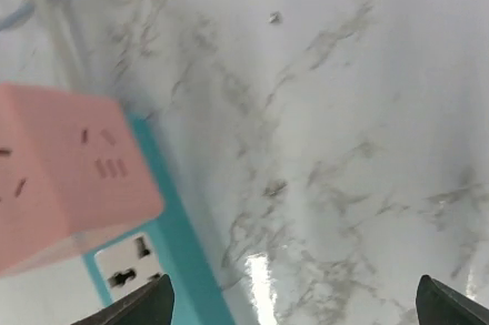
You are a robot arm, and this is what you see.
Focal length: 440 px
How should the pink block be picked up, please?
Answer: Grip it gently on two opposite sides and lift it straight up.
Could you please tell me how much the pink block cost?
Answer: I can't tell from the photo.
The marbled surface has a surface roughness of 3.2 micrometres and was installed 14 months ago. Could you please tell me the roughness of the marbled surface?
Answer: Its surface roughness is 3.2 micrometres.
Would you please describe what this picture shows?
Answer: A pink block with dark markings sits beside a flat blue and white object on a white marbled surface, with dark gripper tips at the bottom edge.
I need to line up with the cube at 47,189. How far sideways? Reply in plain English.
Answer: The side offset from the fingertips to the cube at 47,189 works out to 8.5 cm left.
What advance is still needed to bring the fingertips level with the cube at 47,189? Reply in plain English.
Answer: Along the gripper's pointing direction, the cube at 47,189 lies ahead of the fingertips by 2.7 cm.
